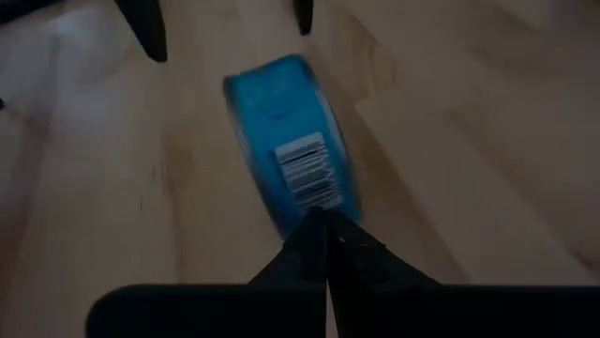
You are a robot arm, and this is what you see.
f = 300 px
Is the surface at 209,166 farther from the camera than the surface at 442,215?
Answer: Yes.
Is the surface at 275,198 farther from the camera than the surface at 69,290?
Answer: No.
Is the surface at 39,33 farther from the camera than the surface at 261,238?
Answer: Yes.
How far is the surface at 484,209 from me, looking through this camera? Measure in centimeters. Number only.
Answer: 15.3
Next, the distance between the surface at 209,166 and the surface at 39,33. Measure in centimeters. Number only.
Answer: 39.0
